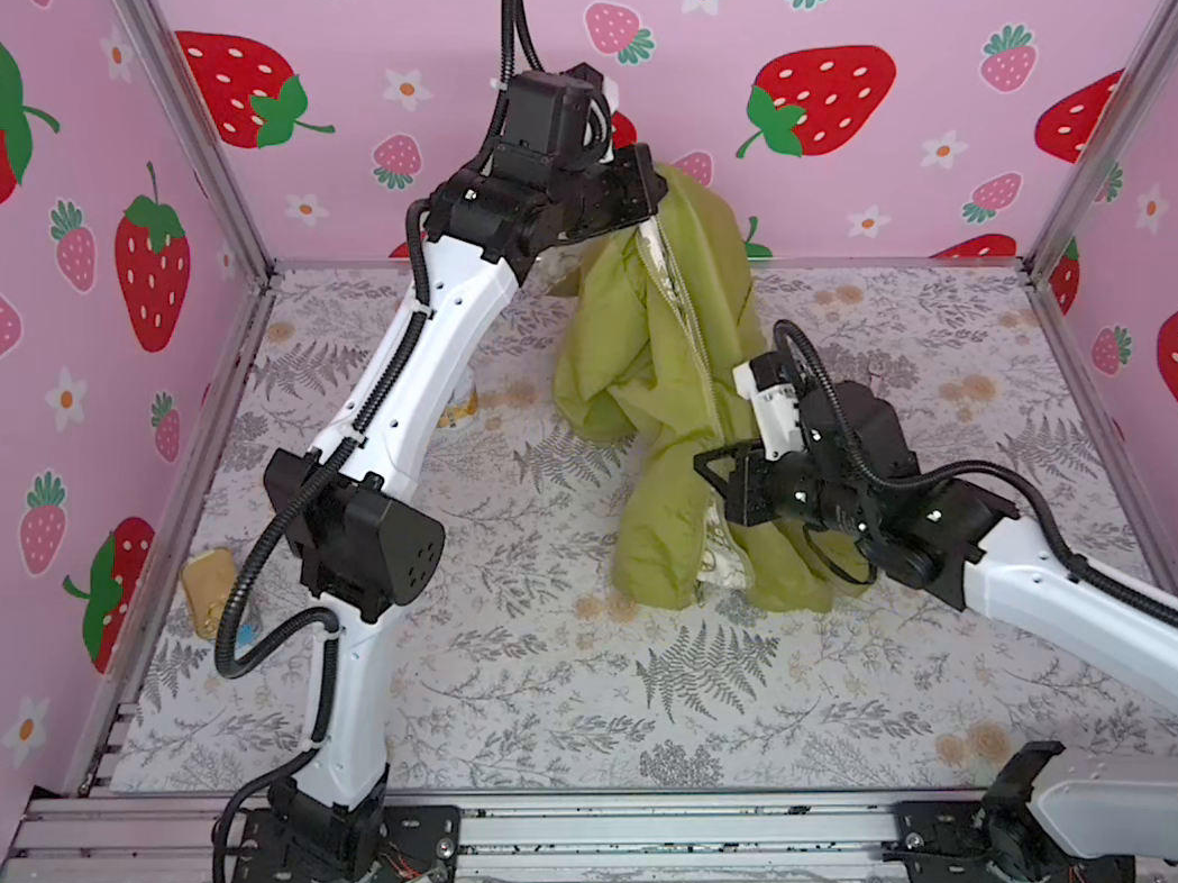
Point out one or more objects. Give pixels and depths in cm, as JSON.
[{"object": "aluminium base rail", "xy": [946, 849], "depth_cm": 75.1}]
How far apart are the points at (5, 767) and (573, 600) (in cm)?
55.4
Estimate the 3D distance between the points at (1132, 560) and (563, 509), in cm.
66.0
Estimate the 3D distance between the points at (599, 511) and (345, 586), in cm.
44.1
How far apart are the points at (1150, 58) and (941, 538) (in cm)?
76.8
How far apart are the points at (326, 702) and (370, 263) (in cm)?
77.5
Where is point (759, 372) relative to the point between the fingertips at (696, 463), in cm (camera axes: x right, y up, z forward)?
4.8, 9.2, -7.5
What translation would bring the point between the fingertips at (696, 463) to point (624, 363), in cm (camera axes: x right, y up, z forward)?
-6.9, 9.6, 8.5
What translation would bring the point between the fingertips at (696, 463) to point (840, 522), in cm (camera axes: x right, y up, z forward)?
9.9, -2.6, -14.7
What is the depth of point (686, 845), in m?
0.77
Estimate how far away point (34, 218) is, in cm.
80.2
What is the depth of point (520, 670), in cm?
86.5
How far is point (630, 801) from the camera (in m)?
0.79
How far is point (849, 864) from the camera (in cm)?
75.4
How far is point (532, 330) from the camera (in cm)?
116.1
